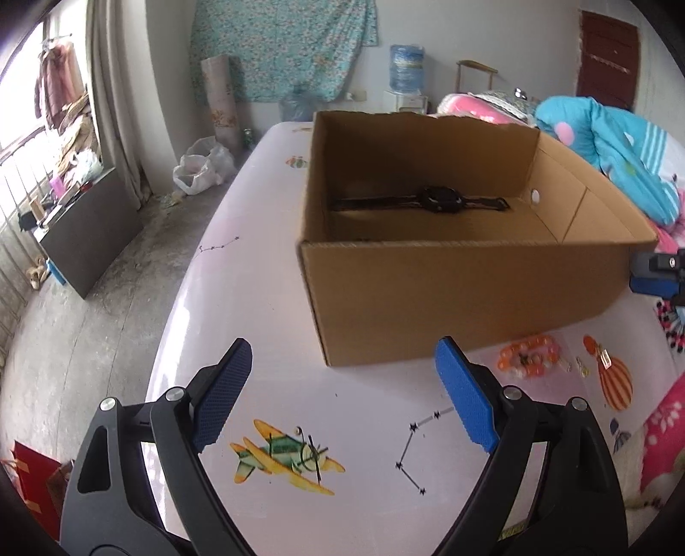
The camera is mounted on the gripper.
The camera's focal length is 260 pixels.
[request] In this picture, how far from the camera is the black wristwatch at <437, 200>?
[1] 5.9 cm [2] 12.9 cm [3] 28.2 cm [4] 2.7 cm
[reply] 3
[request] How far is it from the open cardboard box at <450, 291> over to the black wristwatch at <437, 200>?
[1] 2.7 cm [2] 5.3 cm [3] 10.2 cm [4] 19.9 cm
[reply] 4
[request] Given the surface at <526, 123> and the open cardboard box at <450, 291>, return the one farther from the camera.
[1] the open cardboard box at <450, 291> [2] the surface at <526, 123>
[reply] 2
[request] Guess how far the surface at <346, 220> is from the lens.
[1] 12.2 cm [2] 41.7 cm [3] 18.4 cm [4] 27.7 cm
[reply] 4
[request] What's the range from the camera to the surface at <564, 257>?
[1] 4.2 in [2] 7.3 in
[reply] 1
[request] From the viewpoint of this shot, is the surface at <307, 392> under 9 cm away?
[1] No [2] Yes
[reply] 1
